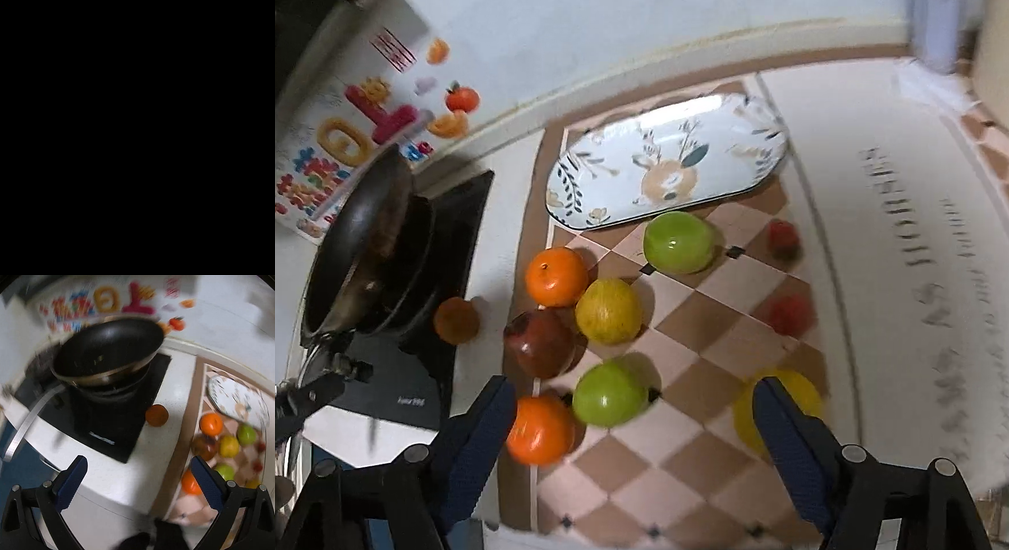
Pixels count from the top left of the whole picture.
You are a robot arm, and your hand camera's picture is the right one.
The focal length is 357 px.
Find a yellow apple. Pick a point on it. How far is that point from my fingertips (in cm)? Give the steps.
Where the fingertips would meet: pixel (637, 383), depth ≈ 12.9 cm
Yellow apple: pixel (609, 311), depth ≈ 29.5 cm
Forward = object depth − fingertip depth = 29.5 − 12.9 = 16.6 cm
Right of the fingertips ≈ -2.2 cm
Down from the fingertips ≈ -1.5 cm
Distance = √(forward² + right² + down²) = √(16.6² + (-2.2)² + (-1.5)²) = 16.8 cm
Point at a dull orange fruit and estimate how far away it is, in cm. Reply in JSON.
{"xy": [456, 321], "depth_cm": 38.0}
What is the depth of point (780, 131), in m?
0.314
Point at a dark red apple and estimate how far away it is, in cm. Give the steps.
Position in the image: (540, 344)
Edges: (516, 316), (565, 369)
Size in pixels = √((565 − 516)² + (369 − 316)²) = 72 px
Real size ≈ 6.5 cm
Depth = focal length × real size / size in pixels = 357 × 6.5 / 72 = 32.2 cm
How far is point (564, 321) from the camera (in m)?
0.328
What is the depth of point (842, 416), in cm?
22.7
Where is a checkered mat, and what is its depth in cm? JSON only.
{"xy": [694, 469], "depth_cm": 25.6}
